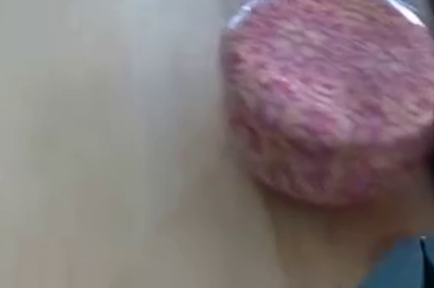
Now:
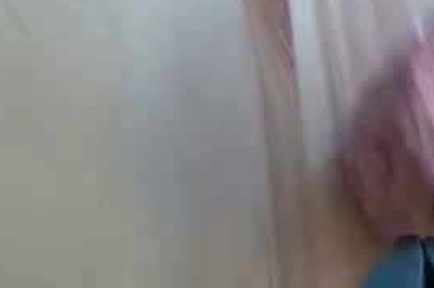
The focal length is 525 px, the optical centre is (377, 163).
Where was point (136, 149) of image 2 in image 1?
[140, 25]
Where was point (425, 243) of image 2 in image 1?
on the gripper
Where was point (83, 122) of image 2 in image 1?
[106, 16]
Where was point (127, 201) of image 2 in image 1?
[135, 49]
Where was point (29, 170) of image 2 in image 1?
[78, 40]
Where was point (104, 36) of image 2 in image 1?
out of view
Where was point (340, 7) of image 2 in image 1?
out of view
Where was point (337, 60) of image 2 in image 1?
out of view
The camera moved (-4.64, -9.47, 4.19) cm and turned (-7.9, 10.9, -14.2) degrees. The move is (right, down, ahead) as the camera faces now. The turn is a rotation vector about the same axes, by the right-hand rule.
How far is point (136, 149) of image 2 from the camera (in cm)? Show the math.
In image 1: (140, 25)
Lens distortion: small
With the camera's turn undone = (140, 25) rotated by (7.9, -10.9, 14.2) degrees = (49, -154)
Disparity in y = -154 − 149 = -303 px
Pixels from centre = -154 − 163 = -317 px
Depth = (focal length × move down − pixels from centre × move ahead) / disparity = (525 × (-9.47) − (-317) × 4.19) / (-303) = (-4971.75 − (-1328.23)) / (-303) = -3643.52 / (-303) = 12.0 cm
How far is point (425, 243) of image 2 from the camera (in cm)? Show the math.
In image 1: it moves with the camera, so can't triangulate
Depth by eye ≈ 10.0 cm
